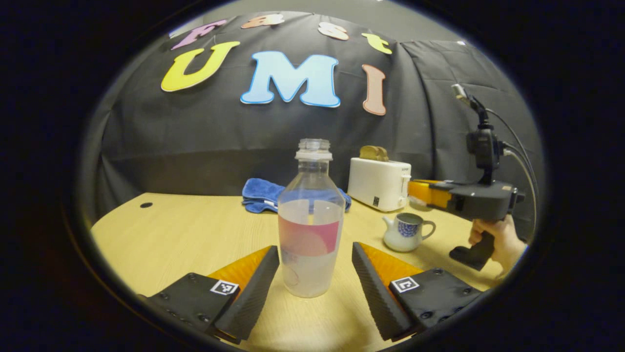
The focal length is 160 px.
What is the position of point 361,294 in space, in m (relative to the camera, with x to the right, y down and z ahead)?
(0.070, 0.184, 0.155)

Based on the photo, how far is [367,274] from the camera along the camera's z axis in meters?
0.091

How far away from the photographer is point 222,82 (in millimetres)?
401

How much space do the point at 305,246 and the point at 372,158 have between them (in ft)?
1.492

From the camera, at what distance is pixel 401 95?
1.984 feet

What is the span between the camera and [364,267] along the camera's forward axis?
10.1cm

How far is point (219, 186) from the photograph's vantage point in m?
0.500

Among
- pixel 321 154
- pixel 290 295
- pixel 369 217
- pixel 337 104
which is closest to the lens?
pixel 321 154

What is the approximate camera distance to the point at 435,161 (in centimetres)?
60.9

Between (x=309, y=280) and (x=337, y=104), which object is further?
(x=337, y=104)

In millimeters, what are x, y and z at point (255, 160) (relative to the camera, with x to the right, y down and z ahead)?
(-195, -76, 504)

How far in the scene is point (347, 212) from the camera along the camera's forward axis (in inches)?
18.13

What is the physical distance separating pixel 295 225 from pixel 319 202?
0.029 meters

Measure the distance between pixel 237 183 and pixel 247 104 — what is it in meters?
0.322

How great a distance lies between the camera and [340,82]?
519 millimetres

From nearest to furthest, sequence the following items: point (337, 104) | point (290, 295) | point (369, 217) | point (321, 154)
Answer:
1. point (321, 154)
2. point (290, 295)
3. point (369, 217)
4. point (337, 104)

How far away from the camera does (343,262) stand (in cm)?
23.6

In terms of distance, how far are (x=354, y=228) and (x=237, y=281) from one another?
335 mm

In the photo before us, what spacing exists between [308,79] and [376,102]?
0.333 m

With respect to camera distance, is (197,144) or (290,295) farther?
(197,144)

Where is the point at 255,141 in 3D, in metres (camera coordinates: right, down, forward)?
(-0.192, -0.149, 0.487)

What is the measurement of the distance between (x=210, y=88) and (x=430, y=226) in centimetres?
91.7

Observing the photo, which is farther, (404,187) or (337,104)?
(337,104)
